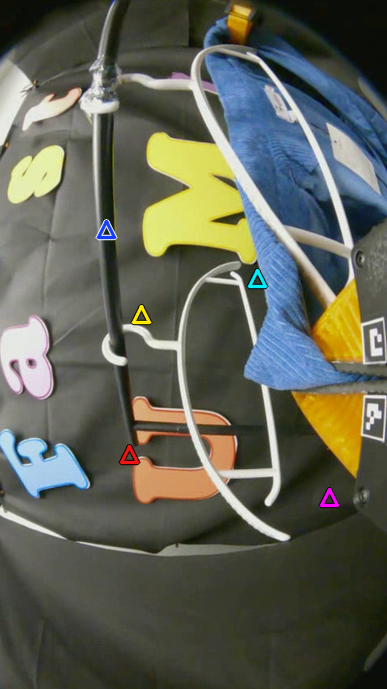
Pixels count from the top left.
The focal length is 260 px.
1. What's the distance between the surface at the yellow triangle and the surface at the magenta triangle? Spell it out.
Eighty-five centimetres.
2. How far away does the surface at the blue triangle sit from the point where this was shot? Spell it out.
Eighteen centimetres.
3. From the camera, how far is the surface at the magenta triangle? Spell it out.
Sixty-two centimetres.
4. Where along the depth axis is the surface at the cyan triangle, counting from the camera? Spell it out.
Fifty-eight centimetres.
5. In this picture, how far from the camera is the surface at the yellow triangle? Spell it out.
Fifty-six centimetres.
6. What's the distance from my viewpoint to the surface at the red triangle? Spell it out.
Fifty-eight centimetres.
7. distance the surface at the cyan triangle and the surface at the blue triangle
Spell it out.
Forty-seven centimetres.
